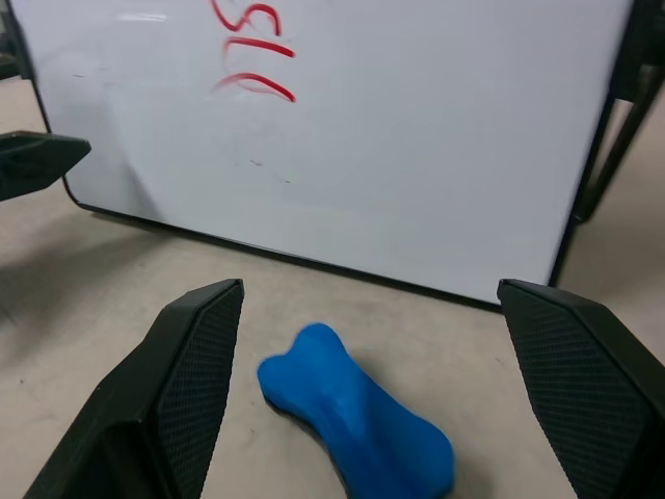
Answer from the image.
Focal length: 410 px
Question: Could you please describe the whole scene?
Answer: A whiteboard with a dark edge and some red marks on it stands over a beige surface. A smooth blue object lies in front of it, between two dark ridged gripper fingers. Another dark, pointed object reaches in from the left side.

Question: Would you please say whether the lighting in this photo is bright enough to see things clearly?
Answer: Yes, the scene is adequately lit

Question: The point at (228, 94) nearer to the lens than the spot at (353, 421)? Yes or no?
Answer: No.

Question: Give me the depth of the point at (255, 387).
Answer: Somewhere near 17.3 cm.

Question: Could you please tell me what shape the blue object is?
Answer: Elongated, with a lobed, bone-like end

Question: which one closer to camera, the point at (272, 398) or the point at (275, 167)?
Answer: The point at (272, 398) is nearer the lens.

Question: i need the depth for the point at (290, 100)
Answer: I'd estimate 18.3 cm.

